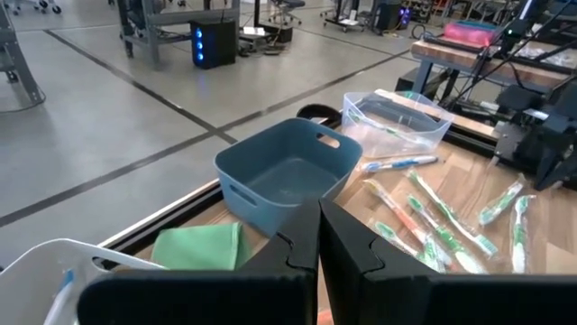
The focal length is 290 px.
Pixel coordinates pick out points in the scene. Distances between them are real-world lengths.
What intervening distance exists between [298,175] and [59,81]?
324.0 centimetres

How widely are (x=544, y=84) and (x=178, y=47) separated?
394.9 cm

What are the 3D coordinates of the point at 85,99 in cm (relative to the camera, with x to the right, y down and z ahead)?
(-176.8, -56.1, 249.4)

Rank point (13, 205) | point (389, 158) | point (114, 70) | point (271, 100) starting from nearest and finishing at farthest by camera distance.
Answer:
point (389, 158) < point (13, 205) < point (271, 100) < point (114, 70)

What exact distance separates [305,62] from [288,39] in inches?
41.81

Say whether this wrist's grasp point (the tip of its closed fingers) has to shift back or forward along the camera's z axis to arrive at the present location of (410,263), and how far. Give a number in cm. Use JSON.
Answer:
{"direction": "back", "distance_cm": 4.9}

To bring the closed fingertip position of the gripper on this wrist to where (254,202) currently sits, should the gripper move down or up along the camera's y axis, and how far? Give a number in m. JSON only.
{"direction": "down", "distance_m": 0.027}

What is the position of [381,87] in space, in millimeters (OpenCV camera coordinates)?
(1078, -915, 3434)

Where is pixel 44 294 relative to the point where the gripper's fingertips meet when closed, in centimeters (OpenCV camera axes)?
(-22.7, 9.6, 14.6)

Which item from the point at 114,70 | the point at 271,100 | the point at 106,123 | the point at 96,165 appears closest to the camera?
the point at 96,165

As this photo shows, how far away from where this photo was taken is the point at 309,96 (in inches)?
118.69

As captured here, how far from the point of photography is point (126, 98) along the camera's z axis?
2591 mm

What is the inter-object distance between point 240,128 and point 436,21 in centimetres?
501.2

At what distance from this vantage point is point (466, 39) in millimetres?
1658

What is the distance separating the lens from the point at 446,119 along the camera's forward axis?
58.8 cm

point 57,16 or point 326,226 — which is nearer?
point 326,226

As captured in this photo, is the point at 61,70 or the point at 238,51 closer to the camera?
the point at 61,70

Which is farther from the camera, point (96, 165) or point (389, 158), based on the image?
point (96, 165)

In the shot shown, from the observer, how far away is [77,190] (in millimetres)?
1602

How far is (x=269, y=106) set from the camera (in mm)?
2740

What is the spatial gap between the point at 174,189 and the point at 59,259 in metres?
1.50

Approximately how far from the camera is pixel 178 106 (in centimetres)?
257.7

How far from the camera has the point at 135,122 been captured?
226.9 cm

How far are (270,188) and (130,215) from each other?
1317mm

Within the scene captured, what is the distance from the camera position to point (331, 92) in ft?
10.33

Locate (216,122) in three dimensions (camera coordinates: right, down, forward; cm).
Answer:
(-60.3, -34.9, 240.0)

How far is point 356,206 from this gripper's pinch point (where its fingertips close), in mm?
365
